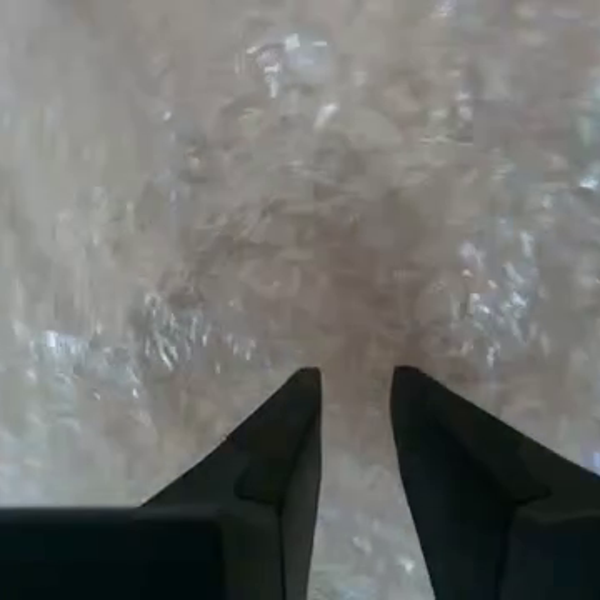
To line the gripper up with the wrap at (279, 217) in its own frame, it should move 0.02 m left and 0.03 m up.
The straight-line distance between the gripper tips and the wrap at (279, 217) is 0.04 m.
